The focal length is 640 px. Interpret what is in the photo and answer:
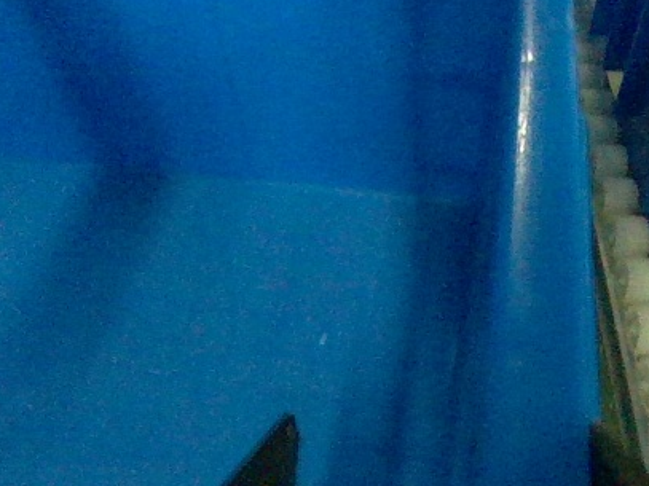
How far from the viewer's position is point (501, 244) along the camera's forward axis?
0.112 metres

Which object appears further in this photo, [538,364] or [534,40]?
[534,40]

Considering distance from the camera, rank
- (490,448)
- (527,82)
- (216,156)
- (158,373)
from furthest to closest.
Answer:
1. (216,156)
2. (158,373)
3. (527,82)
4. (490,448)

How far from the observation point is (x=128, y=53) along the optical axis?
11.76 inches

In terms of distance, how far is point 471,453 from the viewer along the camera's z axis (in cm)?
8.9

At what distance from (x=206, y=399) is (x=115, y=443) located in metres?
0.039

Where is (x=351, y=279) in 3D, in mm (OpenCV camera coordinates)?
(13, 17, 297)

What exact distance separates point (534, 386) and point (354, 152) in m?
0.238

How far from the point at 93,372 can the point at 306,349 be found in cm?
9.2

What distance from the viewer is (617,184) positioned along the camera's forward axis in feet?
1.329

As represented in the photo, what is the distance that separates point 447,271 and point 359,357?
6.3 centimetres

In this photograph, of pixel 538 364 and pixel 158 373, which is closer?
pixel 538 364

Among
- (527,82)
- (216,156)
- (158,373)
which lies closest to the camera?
(527,82)

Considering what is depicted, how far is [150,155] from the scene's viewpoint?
0.346 metres

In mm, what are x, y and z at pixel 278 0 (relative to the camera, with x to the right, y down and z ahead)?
(-18, -95, 260)

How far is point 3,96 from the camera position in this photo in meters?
0.338

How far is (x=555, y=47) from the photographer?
15.5cm

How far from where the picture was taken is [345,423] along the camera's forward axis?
252 millimetres

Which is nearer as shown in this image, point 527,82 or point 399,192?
point 527,82

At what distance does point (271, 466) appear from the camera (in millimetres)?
83

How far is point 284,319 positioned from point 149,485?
0.290ft

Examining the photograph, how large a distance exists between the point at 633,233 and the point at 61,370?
12.48 inches

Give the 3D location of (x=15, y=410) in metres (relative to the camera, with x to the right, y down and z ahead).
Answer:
(-0.131, 0.072, 0.275)
